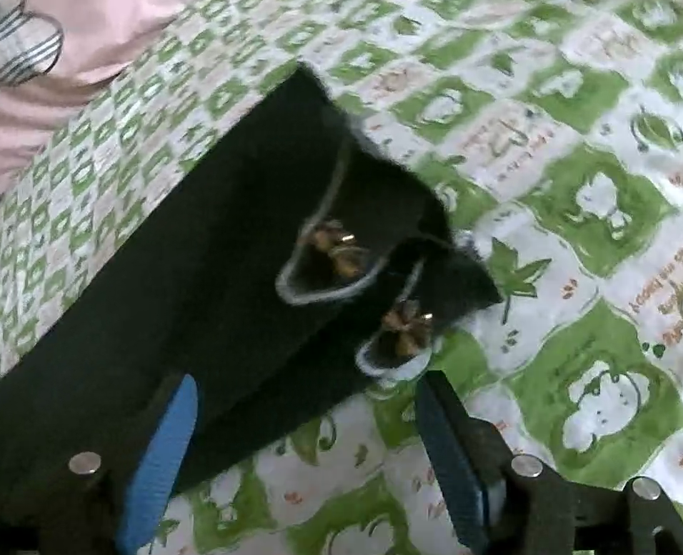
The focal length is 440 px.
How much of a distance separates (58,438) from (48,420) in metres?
0.018

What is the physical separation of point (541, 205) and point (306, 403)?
10.4 centimetres

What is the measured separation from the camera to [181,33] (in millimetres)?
488

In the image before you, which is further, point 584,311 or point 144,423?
point 584,311

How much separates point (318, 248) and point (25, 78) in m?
0.605

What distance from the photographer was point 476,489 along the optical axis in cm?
7.0

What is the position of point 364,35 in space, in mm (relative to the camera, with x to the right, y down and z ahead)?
(19, -169, 275)

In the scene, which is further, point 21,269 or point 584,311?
point 21,269

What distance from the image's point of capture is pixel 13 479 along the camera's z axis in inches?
8.27

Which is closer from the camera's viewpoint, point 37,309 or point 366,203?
point 366,203

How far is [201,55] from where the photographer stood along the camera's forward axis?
17.51 inches

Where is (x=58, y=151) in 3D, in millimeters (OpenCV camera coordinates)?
(-387, -173, 497)

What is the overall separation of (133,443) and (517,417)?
9.7cm

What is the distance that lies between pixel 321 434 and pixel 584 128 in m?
0.147

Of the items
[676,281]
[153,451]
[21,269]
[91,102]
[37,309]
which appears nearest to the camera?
[153,451]

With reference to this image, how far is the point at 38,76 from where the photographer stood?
0.457 m

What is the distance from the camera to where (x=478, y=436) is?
0.276 feet

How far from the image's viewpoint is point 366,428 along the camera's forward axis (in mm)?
132

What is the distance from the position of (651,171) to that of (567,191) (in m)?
0.034

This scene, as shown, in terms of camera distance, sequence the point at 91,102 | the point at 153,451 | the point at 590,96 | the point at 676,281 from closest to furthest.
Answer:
the point at 153,451 → the point at 676,281 → the point at 590,96 → the point at 91,102

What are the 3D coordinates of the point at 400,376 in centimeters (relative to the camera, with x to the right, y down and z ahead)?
(1.9, 3.1, 13.6)

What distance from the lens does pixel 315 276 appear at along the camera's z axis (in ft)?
0.406

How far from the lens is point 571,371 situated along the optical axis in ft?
0.357
